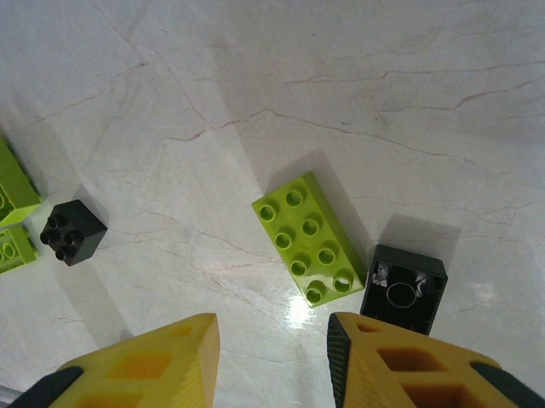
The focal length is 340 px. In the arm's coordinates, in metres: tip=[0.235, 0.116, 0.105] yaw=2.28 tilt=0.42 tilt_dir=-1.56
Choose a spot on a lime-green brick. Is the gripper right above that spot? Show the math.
Lime-green brick: at (306, 237)
Spot straight below the gripper: (323, 247)
Error right in the picture: about -0.009 m
Error up in the picture: about 0.004 m
Picture right, in the arm's axes = (cos(yaw), sin(yaw)) = (cos(2.28), sin(2.28)) = (-0.651, 0.759)
Picture up, in the arm's axes = (-sin(yaw), cos(yaw)) = (-0.759, -0.651)
Move = error right * picture right + error up * picture up = -0.009 * (-0.651, 0.759) + 0.004 * (-0.759, -0.651) = (0.003, -0.009) m
Target = tip + move = (0.235, 0.116) + (0.003, -0.009) = (0.238, 0.107) m
Length of the move = sqrt(0.003^2 + (-0.009)^2) = 0.009 m
Lined up (within 0.02 m)? 0.009 < 0.02, so yes
